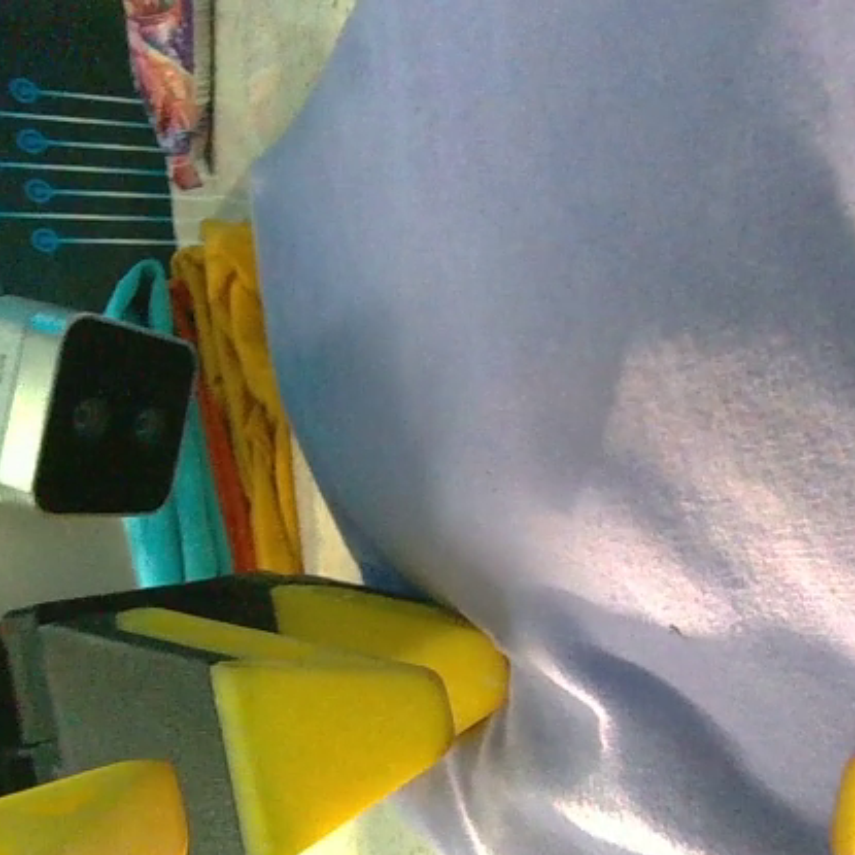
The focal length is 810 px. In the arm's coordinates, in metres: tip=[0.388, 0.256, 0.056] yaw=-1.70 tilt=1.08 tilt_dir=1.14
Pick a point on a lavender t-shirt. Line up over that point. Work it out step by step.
Lavender t-shirt: pixel (722, 413)
Where the gripper would land: (744, 726)
Error right in the image ≈ -0.005 m
Error up in the image ≈ 0.043 m
Image right, in the arm's axes = (cos(yaw), sin(yaw)) = (cos(-1.70), sin(-1.70)) = (-0.129, -0.992)
Image up, in the arm's axes = (-sin(yaw), cos(yaw)) = (0.992, -0.129)
Move = error right · image right + error up · image up = -0.005 · (-0.129, -0.992) + 0.043 · (0.992, -0.129) = (0.043, -0.001) m
New position = tip + move = (0.388, 0.256) + (0.043, -0.001) = (0.431, 0.255) m
Distance to move = √(0.043² + (-0.001)²) = 0.043 m
Already lined up (within 0.02 m)? 0.043 ≥ 0.02, so no
